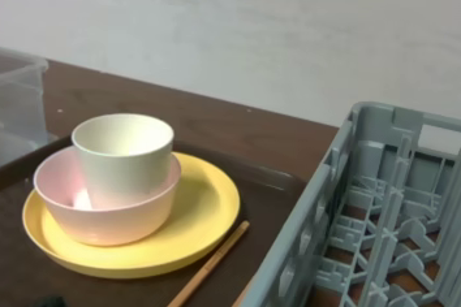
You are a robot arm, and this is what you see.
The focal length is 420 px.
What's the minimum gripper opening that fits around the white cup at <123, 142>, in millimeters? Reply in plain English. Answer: Width-wise, the white cup at <123, 142> comes in at 69 millimeters.
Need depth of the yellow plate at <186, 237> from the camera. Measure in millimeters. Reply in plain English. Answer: From the viewpoint of this photo, the yellow plate at <186, 237> is 365 millimeters away.
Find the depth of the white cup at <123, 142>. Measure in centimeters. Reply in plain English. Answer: From the lens, the white cup at <123, 142> is about 35.5 centimeters away.
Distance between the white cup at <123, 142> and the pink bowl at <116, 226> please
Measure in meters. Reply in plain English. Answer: The straight-line distance between the white cup at <123, 142> and the pink bowl at <116, 226> is 0.073 meters.
